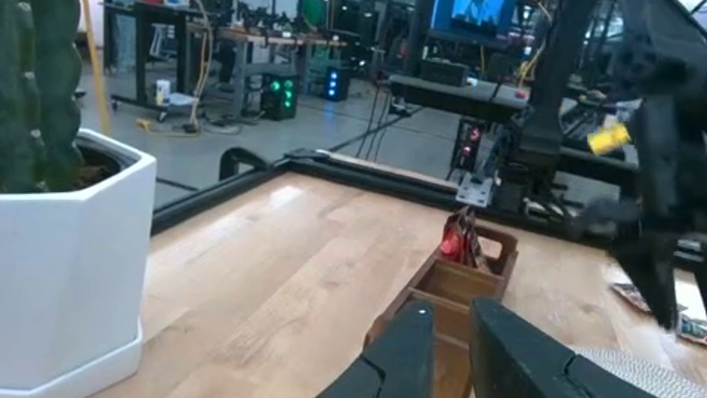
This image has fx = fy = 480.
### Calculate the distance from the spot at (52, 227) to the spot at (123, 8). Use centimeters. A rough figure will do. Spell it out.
four hundred thirteen centimetres

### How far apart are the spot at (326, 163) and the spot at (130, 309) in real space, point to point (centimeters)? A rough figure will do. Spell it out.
fifty-four centimetres

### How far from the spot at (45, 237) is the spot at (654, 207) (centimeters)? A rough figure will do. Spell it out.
forty centimetres

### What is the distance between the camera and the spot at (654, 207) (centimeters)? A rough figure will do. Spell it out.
thirty-five centimetres

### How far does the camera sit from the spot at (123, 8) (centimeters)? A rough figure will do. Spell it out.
three hundred eighty-two centimetres

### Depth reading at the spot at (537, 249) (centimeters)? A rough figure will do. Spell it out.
sixty-four centimetres

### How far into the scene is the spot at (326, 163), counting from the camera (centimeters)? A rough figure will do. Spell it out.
eighty-four centimetres

